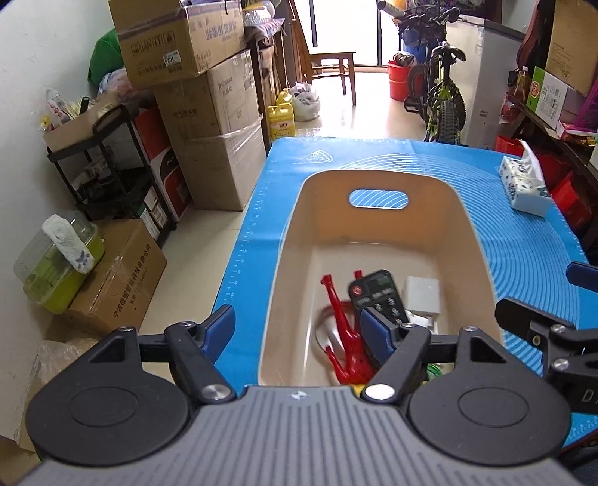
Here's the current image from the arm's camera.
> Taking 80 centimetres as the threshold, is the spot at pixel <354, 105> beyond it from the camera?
yes
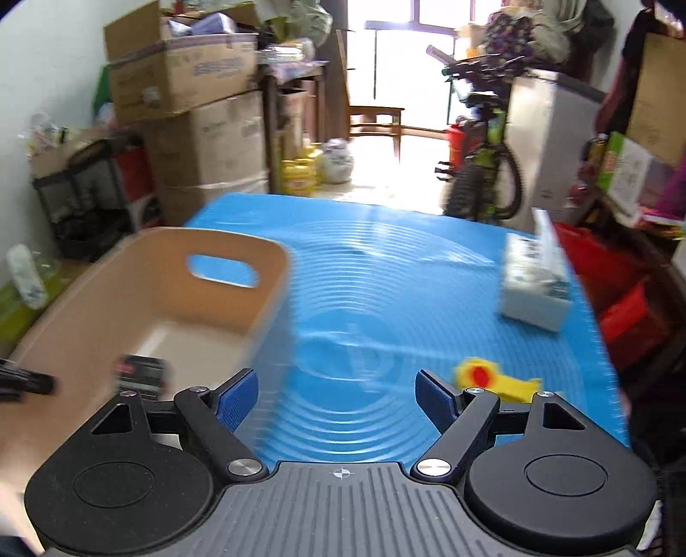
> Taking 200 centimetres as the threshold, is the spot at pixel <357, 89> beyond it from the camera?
yes
